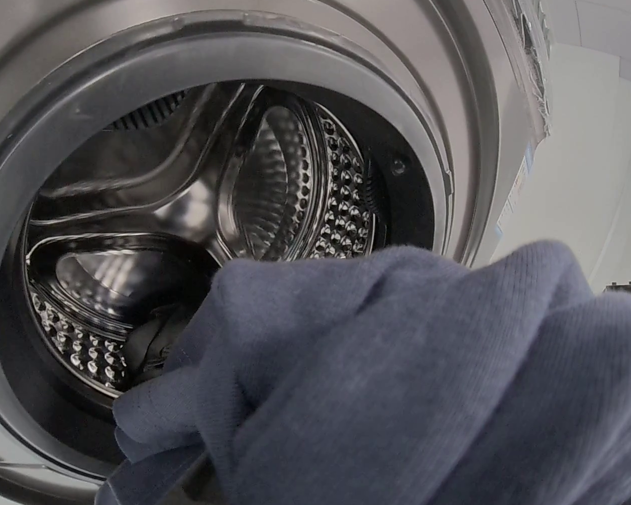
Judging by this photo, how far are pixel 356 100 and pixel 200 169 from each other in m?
0.296

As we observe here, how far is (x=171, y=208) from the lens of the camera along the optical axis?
1.097 feet

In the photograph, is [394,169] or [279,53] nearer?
[279,53]

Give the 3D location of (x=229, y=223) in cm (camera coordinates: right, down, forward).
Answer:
(-13.5, -4.7, 39.9)

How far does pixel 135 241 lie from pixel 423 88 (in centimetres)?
38.4

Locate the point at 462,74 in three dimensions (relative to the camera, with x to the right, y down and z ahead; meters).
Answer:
(0.096, -0.114, 0.138)

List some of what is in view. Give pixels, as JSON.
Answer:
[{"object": "cloth", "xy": [429, 408]}]

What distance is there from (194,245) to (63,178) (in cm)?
21.3

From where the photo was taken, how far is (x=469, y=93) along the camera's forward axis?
0.490ft

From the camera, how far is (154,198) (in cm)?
31.4

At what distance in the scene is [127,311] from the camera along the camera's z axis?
0.354 metres

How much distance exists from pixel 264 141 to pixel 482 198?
0.315m

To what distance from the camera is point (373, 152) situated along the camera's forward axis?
0.576ft

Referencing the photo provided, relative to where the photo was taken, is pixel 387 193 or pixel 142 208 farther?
pixel 142 208

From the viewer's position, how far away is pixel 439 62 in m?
0.126

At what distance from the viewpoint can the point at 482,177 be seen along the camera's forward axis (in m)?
0.206

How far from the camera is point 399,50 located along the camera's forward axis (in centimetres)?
11.0
